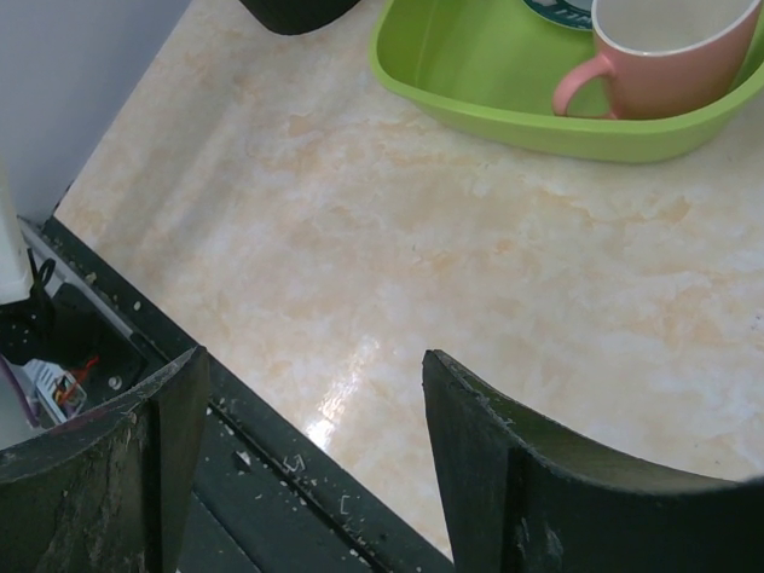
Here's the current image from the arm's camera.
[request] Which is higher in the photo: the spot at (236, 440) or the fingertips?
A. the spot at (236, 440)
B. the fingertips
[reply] B. the fingertips
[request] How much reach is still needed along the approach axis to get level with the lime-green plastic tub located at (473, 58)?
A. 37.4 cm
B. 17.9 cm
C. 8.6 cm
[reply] A. 37.4 cm
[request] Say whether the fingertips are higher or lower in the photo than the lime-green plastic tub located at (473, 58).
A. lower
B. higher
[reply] A. lower
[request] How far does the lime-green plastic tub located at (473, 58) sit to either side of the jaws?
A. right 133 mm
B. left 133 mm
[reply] A. right 133 mm
